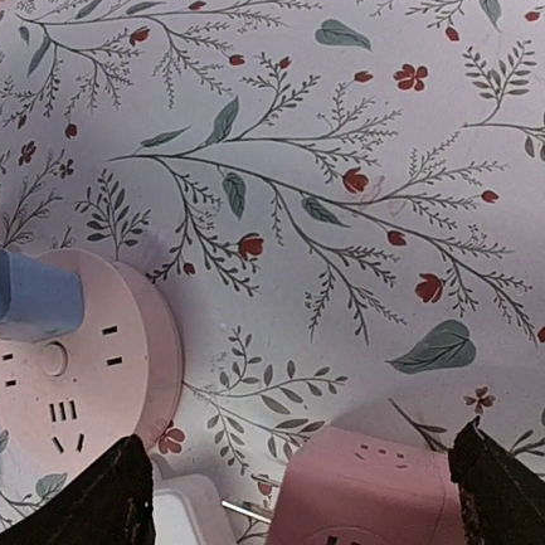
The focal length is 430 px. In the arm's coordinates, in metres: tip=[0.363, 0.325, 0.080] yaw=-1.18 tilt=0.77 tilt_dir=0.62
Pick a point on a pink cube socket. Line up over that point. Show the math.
Pink cube socket: pixel (382, 488)
Where the gripper would land: (317, 443)
Offset right in the image: about 0.019 m
Offset up in the image: about -0.011 m
Image right, in the arm's axes = (cos(yaw), sin(yaw)) = (cos(-1.18), sin(-1.18)) = (0.381, -0.925)
Image up, in the arm's axes = (-sin(yaw), cos(yaw)) = (0.925, 0.381)
Move = offset right * image right + offset up * image up = 0.019 * (0.381, -0.925) + (-0.011) * (0.925, 0.381) = (-0.003, -0.022) m
New position = tip + move = (0.363, 0.325) + (-0.003, -0.022) = (0.360, 0.303) m
Distance to move = sqrt((-0.003)^2 + (-0.022)^2) = 0.022 m
Already lined up (within 0.02 m)? 0.022 >= 0.02, so no
